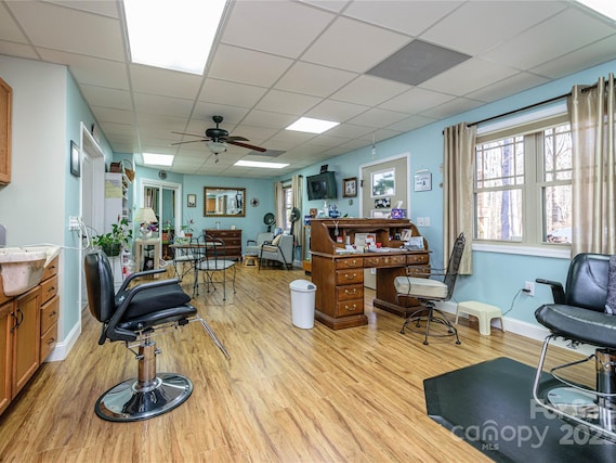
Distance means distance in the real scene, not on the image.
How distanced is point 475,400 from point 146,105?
4187 millimetres

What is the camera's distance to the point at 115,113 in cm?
367

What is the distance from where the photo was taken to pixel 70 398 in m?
1.92

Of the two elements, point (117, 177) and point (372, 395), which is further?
point (117, 177)

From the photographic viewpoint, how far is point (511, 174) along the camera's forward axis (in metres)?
3.44

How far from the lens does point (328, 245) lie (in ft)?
11.4

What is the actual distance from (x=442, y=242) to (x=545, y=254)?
3.92 ft

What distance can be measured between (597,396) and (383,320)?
6.32 ft

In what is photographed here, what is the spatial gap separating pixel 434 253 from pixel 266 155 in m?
3.75

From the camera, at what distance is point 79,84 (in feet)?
9.38

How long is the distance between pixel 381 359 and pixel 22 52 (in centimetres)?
382

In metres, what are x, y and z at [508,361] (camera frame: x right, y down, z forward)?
(1.67, 1.09, 2.61)

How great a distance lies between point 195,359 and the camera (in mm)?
2531

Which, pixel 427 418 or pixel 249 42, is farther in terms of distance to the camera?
pixel 249 42

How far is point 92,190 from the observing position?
4.23 meters

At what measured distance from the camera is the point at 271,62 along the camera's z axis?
2.57m

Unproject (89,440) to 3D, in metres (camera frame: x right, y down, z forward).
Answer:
(-1.16, 1.10, 1.55)

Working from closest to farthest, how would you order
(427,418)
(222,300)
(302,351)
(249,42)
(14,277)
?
(14,277), (427,418), (249,42), (302,351), (222,300)

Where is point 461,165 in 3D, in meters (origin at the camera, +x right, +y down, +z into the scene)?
(1.82, -0.78, 3.68)

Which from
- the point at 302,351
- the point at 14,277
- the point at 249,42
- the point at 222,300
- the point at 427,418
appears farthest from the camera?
the point at 222,300

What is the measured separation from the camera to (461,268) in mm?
3663

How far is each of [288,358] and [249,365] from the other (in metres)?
0.35
